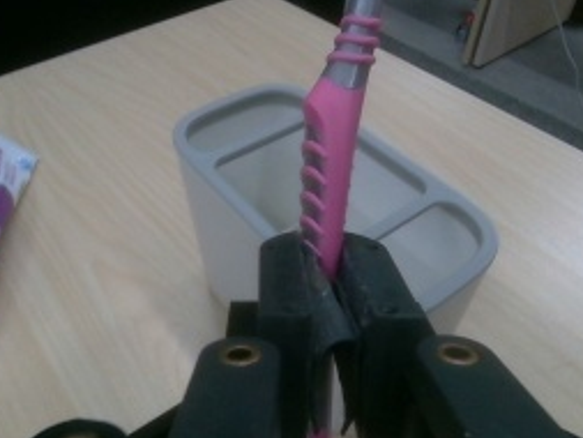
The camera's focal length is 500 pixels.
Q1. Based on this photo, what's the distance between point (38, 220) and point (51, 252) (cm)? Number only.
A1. 3.6

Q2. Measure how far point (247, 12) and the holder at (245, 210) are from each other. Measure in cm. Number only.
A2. 45.0

